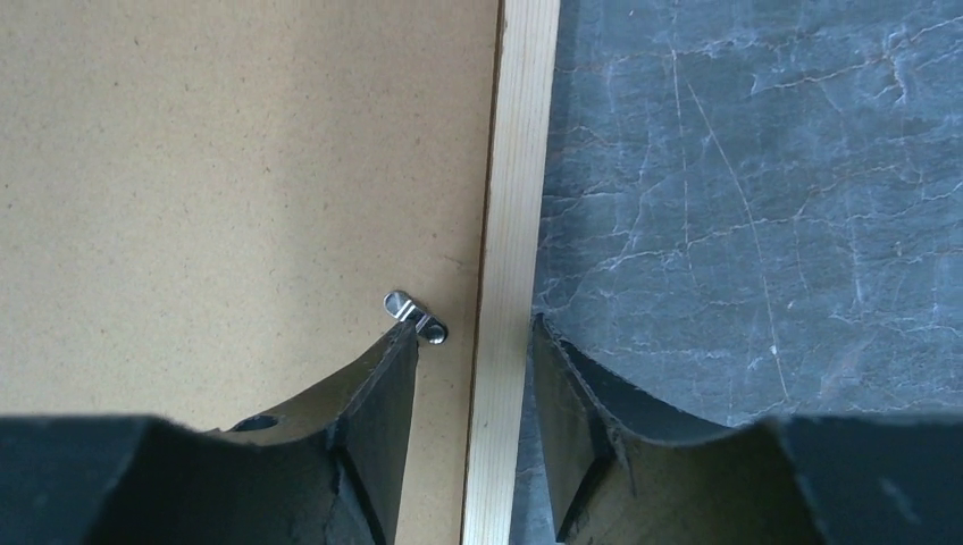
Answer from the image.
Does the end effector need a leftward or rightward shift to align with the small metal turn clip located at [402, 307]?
The small metal turn clip located at [402, 307]? left.
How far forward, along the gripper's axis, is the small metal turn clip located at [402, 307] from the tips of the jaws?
It's 1.0cm.
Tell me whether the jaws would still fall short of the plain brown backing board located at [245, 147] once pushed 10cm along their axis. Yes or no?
no
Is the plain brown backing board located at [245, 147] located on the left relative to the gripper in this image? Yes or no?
yes
